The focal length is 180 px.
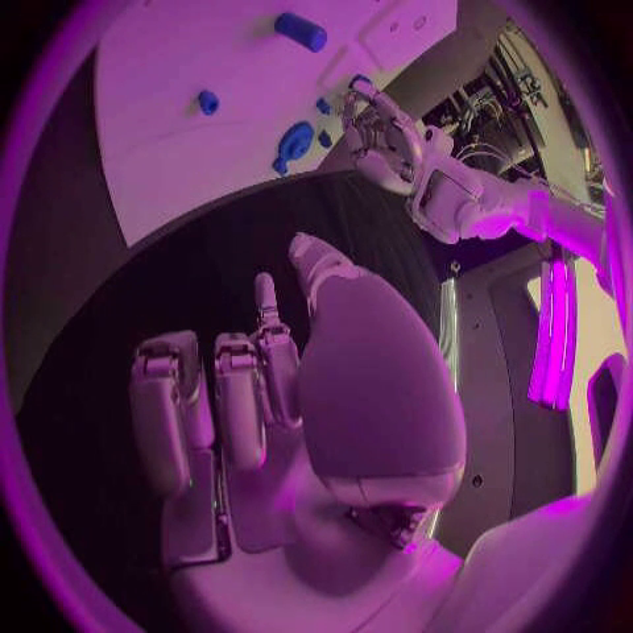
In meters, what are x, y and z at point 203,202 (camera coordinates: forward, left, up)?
(0.196, 0.146, 0.123)

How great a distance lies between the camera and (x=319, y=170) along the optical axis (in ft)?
1.30

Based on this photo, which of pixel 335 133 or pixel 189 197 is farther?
pixel 335 133

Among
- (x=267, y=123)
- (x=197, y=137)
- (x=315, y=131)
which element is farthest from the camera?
(x=315, y=131)

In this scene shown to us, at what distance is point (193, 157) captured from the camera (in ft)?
0.41

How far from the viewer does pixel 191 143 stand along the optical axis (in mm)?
111

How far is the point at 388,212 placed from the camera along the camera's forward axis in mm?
1513

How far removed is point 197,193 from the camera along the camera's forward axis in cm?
17.2

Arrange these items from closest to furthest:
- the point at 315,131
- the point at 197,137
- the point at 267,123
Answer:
the point at 197,137
the point at 267,123
the point at 315,131

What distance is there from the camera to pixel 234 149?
0.16 metres

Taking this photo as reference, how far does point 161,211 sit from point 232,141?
0.332 feet

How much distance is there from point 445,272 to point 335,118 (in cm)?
294.9

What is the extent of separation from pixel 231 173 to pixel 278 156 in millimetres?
85

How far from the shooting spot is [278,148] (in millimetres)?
213

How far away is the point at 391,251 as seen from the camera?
1336 millimetres

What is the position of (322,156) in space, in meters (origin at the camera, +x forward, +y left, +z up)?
(0.331, -0.024, 0.282)

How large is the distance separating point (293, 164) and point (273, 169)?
5.0 cm

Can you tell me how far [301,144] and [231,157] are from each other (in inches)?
4.11

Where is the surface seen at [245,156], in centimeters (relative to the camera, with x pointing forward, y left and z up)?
(18.5, 8.4, 16.5)

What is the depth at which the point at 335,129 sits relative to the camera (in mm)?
262

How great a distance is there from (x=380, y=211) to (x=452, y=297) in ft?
5.41

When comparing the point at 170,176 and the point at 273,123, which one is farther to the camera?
the point at 273,123

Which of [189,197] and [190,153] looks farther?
[189,197]
